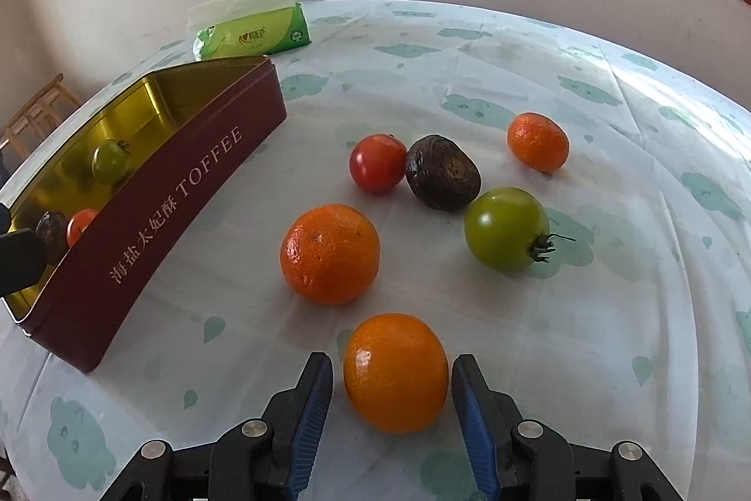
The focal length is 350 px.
Before I do anything, I need to know how wide the orange at (396,364) is. (Unit: inches) Tell me briefly.
About 1.3 in.
When you look at this photo, can you tell me which of the two, the green tomato at (506,224) or the dark fruit at (440,173), is positioned farther away from the camera that took it? Tell me briefly.
The farther one is the dark fruit.
Please give distance of the dark fruit at (440,173) from the green tomato at (506,224). (Unit: inches) Tell me briefly.
Straight line: 1.8 in.
